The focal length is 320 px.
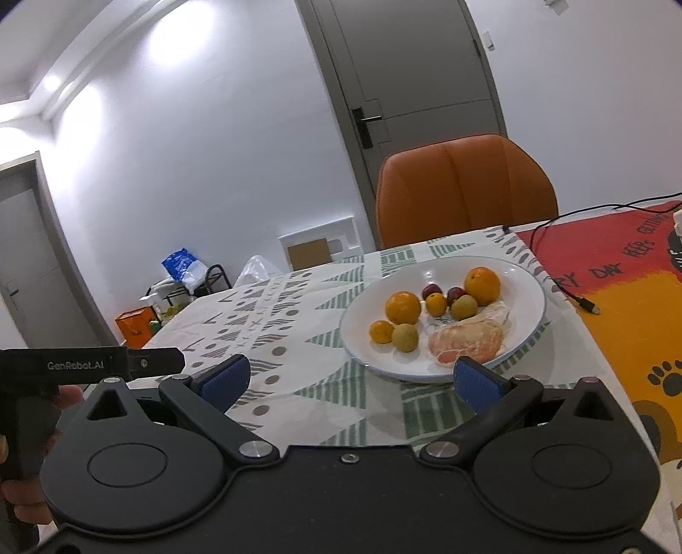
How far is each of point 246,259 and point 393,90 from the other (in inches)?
52.81

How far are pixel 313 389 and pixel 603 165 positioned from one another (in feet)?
3.529

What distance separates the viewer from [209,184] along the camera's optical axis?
177.2 cm

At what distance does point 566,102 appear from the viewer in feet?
2.629

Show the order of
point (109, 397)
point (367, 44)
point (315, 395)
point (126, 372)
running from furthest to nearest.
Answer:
point (367, 44)
point (315, 395)
point (126, 372)
point (109, 397)

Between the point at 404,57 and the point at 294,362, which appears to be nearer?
the point at 294,362

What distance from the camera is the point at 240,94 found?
1.521 m

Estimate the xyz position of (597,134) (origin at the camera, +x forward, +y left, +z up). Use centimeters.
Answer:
(70.4, -79.0, 46.9)

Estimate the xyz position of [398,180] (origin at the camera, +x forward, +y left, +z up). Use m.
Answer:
(0.751, -0.118, 0.248)

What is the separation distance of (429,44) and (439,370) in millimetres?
1736

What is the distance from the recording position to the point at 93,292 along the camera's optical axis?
2.186m

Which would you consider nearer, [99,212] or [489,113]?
[489,113]

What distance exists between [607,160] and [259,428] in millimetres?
1122

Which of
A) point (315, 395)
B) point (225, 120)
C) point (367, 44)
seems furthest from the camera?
point (225, 120)

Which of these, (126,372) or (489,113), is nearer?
(126,372)

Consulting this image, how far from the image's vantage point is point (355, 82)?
4.780ft

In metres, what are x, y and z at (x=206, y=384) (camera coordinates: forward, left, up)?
(0.096, 0.049, -0.035)

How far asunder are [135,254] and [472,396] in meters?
2.566

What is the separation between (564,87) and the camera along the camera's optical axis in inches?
30.14

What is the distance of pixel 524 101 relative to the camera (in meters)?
1.129

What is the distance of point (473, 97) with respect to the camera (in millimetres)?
1410

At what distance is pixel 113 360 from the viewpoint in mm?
144

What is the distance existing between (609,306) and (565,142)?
1020 mm
